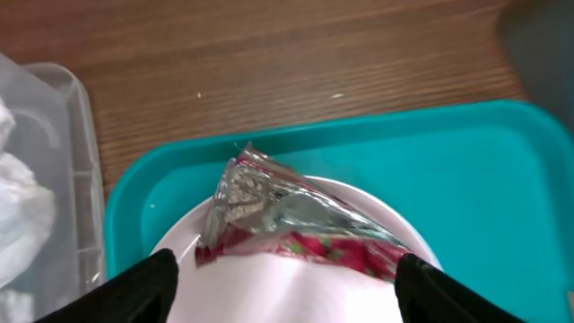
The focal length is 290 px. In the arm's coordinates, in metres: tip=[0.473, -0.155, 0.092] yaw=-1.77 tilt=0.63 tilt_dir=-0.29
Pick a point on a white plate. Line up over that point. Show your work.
White plate: pixel (296, 283)
Going straight down, the gripper lands at: (277, 243)
Error right in the image ≈ 0.012 m
Error up in the image ≈ -0.026 m
Image right, in the arm's axes = (cos(yaw), sin(yaw)) = (cos(-1.77), sin(-1.77)) = (-0.198, -0.980)
Image up, in the arm's axes = (-sin(yaw), cos(yaw)) = (0.980, -0.198)
Move = error right × image right + error up × image up = 0.012 × (-0.198, -0.980) + (-0.026) × (0.980, -0.198) = (-0.028, -0.007) m
Target = tip + move = (0.473, -0.155) + (-0.028, -0.007) = (0.445, -0.162) m
Distance to move = √((-0.028)² + (-0.007)²) = 0.029 m
Lined up already (within 0.02 m)? 0.029 ≥ 0.02, so no
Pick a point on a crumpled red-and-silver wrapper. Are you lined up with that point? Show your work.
Crumpled red-and-silver wrapper: pixel (287, 215)
Going straight down, the gripper lands at: (277, 243)
Error right in the image ≈ 0.004 m
Error up in the image ≈ 0.015 m
Image right, in the arm's axes = (cos(yaw), sin(yaw)) = (cos(-1.77), sin(-1.77)) = (-0.198, -0.980)
Image up, in the arm's axes = (-sin(yaw), cos(yaw)) = (0.980, -0.198)
Move = error right × image right + error up × image up = 0.004 × (-0.198, -0.980) + 0.015 × (0.980, -0.198) = (0.014, -0.007) m
Target = tip + move = (0.473, -0.155) + (0.014, -0.007) = (0.487, -0.162) m
Distance to move = √(0.014² + (-0.007)²) = 0.016 m
Lined up (within 0.02 m)? 0.016 < 0.02, so yes
